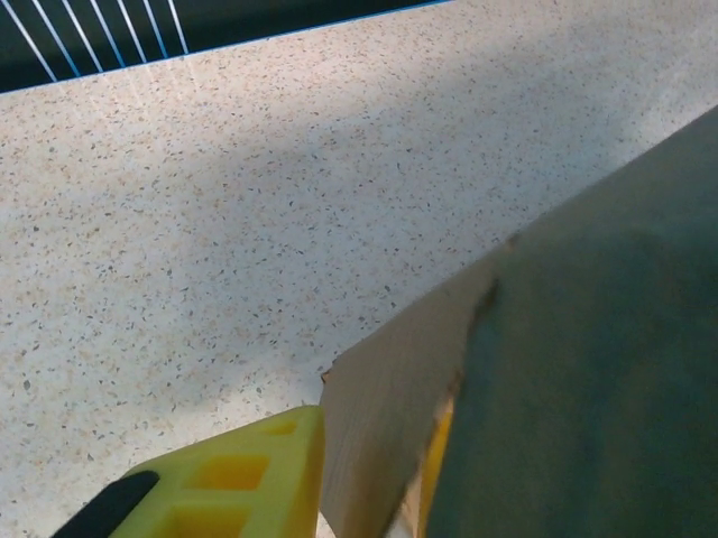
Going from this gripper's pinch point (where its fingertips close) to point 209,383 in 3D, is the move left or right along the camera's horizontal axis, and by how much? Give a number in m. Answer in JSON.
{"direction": "left", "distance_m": 0.085}

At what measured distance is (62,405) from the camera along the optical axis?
9.20 inches

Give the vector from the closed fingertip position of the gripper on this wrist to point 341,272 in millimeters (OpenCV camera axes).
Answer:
(-12, -31, 190)

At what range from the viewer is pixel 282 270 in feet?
0.921

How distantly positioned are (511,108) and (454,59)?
7.3 cm

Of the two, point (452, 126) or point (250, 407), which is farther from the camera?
point (452, 126)

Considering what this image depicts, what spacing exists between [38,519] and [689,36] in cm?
64.1

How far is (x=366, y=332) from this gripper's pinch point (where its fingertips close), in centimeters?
17.1

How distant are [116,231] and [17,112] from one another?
5.72 inches

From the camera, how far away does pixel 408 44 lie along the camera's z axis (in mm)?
400

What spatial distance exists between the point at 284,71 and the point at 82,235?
0.683ft

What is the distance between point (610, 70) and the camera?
0.401m

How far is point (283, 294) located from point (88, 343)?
4.53 inches

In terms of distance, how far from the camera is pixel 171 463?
66 millimetres

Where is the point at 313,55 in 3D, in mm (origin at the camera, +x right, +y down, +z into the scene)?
(-40, -188, 384)

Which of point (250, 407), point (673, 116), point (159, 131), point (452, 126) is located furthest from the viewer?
point (673, 116)

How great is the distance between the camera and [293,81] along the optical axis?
1.202 ft

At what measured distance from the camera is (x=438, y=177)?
0.326 m

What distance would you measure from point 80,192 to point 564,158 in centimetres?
36.1

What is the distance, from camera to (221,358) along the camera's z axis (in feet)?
0.825

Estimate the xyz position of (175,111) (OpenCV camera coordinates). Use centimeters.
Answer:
(-14.4, -12.4, 34.2)

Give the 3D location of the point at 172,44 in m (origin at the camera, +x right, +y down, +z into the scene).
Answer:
(-0.165, -0.198, 0.381)

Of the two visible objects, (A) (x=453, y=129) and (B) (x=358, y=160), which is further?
(A) (x=453, y=129)

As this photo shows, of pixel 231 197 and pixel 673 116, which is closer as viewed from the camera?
pixel 231 197

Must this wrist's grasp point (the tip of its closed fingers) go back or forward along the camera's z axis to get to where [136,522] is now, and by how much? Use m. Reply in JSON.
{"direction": "back", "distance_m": 0.041}

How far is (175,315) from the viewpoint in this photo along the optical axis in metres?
0.262

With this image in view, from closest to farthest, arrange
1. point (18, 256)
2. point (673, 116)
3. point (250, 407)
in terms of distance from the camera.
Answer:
1. point (250, 407)
2. point (18, 256)
3. point (673, 116)
